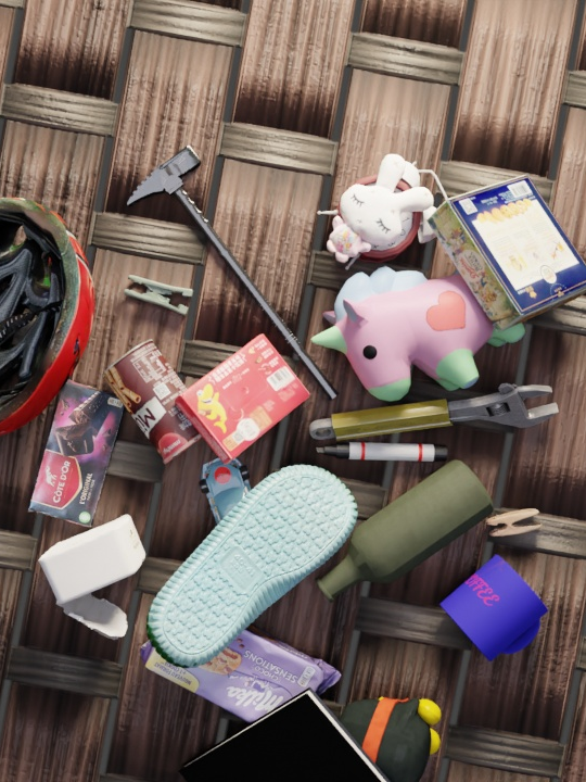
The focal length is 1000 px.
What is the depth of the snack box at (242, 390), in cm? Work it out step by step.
Endpoints: (199, 433), (288, 363)
True span ≈ 12.3 cm
Span in pixels = √((288 − 199)² + (433 − 363)²) = 113 px
Depth = focal length × true span / span in pixels = 1000 × 12.3 / 113 = 108.8 cm
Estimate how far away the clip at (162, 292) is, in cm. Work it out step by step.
Endpoints: (124, 290), (188, 306)
True span ≈ 7.5 cm
Span in pixels = √((188 − 124)² + (306 − 290)²) = 66 px
Depth = focal length × true span / span in pixels = 1000 × 7.5 / 66 = 113.6 cm
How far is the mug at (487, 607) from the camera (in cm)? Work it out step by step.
Endpoints: (469, 577), (529, 645)
True span ≈ 9.9 cm
Span in pixels = √((529 − 469)² + (645 − 577)²) = 91 px
Depth = focal length × true span / span in pixels = 1000 × 9.9 / 91 = 108.8 cm
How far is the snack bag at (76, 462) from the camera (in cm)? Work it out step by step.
Endpoints: (95, 389), (59, 519)
True span ≈ 15.2 cm
Span in pixels = √((95 − 59)² + (519 − 389)²) = 135 px
Depth = focal length × true span / span in pixels = 1000 × 15.2 / 135 = 112.6 cm
